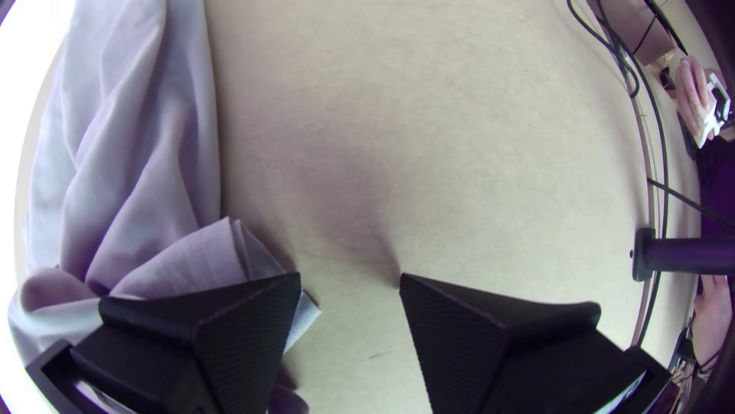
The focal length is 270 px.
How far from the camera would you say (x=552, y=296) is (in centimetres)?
11.8

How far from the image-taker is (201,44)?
0.416ft

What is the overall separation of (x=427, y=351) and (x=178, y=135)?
0.154 metres

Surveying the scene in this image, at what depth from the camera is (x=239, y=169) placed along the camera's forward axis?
0.400ft

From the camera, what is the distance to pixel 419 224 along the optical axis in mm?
121

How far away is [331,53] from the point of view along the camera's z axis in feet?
0.415

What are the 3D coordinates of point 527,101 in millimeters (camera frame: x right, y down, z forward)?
(109, -67, 126)

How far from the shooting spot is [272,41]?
0.127 meters

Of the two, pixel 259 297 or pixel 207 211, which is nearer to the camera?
pixel 259 297

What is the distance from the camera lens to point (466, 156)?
123 millimetres

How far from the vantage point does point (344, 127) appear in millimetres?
124

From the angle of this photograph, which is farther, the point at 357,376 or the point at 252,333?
the point at 357,376

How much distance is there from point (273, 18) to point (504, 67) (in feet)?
0.484

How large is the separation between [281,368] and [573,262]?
0.593ft

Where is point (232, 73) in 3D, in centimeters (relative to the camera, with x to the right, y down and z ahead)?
(-6.8, -7.8, 12.6)

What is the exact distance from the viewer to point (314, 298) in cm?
11.8

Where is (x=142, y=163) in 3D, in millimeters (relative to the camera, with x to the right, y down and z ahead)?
(-122, -27, 118)

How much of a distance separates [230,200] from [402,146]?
0.088 m

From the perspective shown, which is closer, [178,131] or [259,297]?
[259,297]

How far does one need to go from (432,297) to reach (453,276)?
5.0 cm

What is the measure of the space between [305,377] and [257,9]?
22.3cm
